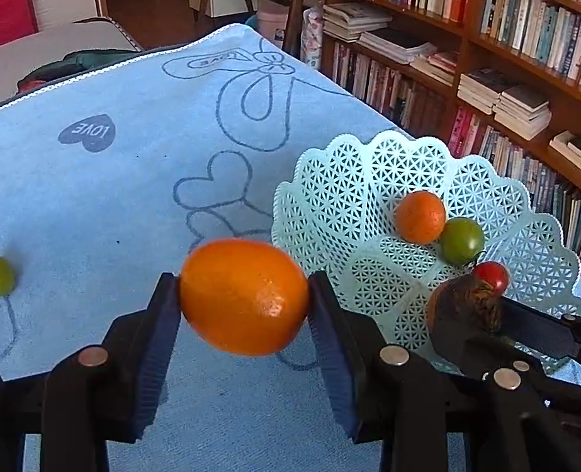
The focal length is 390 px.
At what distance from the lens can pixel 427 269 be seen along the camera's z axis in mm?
270

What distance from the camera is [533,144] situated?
1.16 metres

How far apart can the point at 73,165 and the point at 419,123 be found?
156.2 centimetres

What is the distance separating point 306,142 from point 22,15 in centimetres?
298.0

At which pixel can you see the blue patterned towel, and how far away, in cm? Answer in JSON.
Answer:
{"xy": [97, 196], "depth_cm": 30.1}

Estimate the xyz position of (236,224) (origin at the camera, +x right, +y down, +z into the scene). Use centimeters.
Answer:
(-4.1, -0.9, 29.4)

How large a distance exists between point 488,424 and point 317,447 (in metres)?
0.15

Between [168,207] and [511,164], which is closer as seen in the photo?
[168,207]

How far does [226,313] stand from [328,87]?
0.40m

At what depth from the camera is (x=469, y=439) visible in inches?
2.89

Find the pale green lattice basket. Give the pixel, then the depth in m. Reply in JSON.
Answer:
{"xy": [330, 196], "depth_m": 0.277}

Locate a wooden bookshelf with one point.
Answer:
(563, 7)

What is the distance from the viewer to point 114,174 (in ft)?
1.05

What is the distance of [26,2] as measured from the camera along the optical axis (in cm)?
196.8

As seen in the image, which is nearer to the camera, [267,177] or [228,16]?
[267,177]

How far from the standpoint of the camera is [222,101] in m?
0.40

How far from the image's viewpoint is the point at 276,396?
0.21 metres

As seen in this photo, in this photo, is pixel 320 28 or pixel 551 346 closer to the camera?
pixel 551 346

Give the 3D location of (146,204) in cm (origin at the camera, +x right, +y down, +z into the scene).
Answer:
(-11.7, -2.4, 30.0)

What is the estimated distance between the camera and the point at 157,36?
8.495 feet
